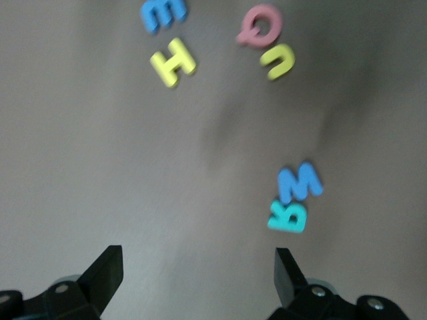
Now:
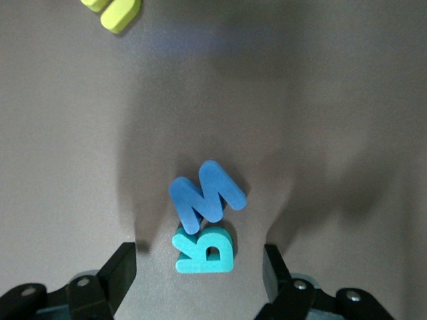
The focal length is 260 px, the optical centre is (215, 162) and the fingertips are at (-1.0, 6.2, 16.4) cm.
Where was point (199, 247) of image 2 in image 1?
[286, 214]
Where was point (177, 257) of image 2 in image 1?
[267, 218]
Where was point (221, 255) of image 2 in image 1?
[298, 221]
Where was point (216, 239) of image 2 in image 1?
[297, 211]
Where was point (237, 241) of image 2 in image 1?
[308, 214]
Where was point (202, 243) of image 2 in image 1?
[288, 211]
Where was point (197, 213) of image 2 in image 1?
[291, 192]
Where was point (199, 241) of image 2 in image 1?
[287, 210]
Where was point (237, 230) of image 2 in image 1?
[310, 208]
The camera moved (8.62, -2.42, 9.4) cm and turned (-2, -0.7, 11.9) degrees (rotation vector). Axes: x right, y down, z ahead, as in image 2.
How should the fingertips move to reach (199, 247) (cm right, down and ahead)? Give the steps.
Same point in image 1: (286, 214)
Lens distortion: small
With the camera's turn undone = (286, 214) rotated by (2, 0.7, -11.9) degrees = (297, 189)
Shift in x = 297 - 199 = 98 px
Pixels from centre = 297 - 215 = 82 px
Depth = (focal length * move right - pixels from centre * move ahead) / shift = (260 * 8.62 - 82 * 9.4) / 98 = (2241.2 - 770.8) / 98 = 1470.4 / 98 = 15.0 cm
Right of the camera = (x - centre x) * depth / focal length = (199 - 215) * 15.0 / 260 = -0.9 cm
Down from the camera = (y - centre y) * depth / focal length = (247 - 162) * 15.0 / 260 = 4.9 cm
From the fingertips = (right, down, depth) - fingertips = (-0.9, 4.9, 15.0) - (-1.0, 6.2, 16.4) = (0.1, -1.3, -1.4) cm
Between the fingers? maybe
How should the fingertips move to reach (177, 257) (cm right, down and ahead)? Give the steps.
Same point in image 1: (267, 218)
Lens distortion: small
With the camera's turn undone = (267, 218) rotated by (2, 0.7, -11.9) degrees = (279, 197)
Shift in x = 279 - 177 = 102 px
Pixels from centre = 279 - 215 = 64 px
Depth = (focal length * move right - pixels from centre * move ahead) / shift = (260 * 8.62 - 64 * 9.4) / 102 = (2241.2 - 601.6) / 102 = 1639.6 / 102 = 16.1 cm
Right of the camera = (x - centre x) * depth / focal length = (177 - 215) * 16.1 / 260 = -2.4 cm
Down from the camera = (y - centre y) * depth / focal length = (257 - 162) * 16.1 / 260 = 5.9 cm
From the fingertips = (right, down, depth) - fingertips = (-2.4, 5.9, 16.1) - (-1.0, 6.2, 16.4) = (-1.4, -0.3, -0.3) cm
Between the fingers? yes
